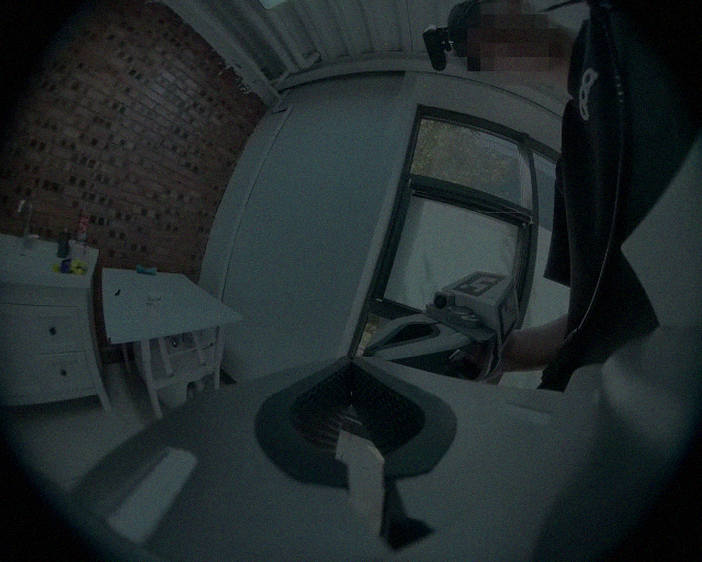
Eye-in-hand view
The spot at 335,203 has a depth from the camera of 33in.
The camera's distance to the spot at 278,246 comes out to 36in.
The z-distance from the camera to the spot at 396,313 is 37in.
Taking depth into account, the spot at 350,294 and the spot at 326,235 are 13in apart.
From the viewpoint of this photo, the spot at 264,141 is 41in away.
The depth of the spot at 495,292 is 6in.
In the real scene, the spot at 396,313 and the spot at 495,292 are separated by 32in, point to point.
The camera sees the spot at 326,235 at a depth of 33in.
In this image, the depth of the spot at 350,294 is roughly 31in.
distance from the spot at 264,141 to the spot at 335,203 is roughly 40in
